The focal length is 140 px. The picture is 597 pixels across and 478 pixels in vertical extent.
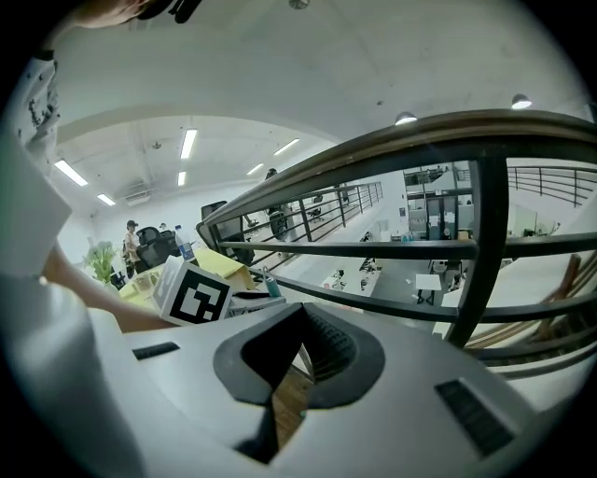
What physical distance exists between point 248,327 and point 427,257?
322 millimetres

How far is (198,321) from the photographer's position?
114 mm

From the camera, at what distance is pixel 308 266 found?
1.84 meters

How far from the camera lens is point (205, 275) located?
0.424 ft

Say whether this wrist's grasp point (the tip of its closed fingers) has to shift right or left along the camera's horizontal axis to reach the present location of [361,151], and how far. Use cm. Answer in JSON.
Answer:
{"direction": "right", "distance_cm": 11.9}

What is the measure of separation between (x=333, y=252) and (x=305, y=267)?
1.50 metres

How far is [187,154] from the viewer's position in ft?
8.74

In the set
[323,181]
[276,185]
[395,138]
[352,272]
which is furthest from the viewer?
[352,272]

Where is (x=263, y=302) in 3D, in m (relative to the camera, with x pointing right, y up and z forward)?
(-0.057, -0.100, 0.199)

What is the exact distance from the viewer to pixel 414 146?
0.559ft

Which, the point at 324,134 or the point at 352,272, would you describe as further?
the point at 352,272

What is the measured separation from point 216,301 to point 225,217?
0.78 meters

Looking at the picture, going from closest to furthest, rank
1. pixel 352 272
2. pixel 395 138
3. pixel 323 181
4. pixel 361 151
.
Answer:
pixel 395 138 < pixel 361 151 < pixel 323 181 < pixel 352 272

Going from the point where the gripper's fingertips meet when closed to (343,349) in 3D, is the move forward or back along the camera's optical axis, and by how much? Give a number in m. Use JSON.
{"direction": "back", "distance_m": 0.044}

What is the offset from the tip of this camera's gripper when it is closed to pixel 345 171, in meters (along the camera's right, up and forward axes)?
(0.098, 0.186, 0.162)

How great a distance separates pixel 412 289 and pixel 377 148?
5.00 meters

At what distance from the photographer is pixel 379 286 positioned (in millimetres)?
4268

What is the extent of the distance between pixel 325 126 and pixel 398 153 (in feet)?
10.17

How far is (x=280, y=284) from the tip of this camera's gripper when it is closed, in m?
0.56

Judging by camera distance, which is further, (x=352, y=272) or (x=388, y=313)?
(x=352, y=272)

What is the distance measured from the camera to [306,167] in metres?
0.32

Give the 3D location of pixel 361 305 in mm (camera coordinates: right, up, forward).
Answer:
(178, -206, 376)

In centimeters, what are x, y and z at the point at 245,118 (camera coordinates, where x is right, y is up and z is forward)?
(-71.4, 151.7, 143.7)

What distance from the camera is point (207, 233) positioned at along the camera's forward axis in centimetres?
135.3

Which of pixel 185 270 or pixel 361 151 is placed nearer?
pixel 185 270

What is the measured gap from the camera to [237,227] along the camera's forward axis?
1.58m

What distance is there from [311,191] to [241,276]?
1.393 feet
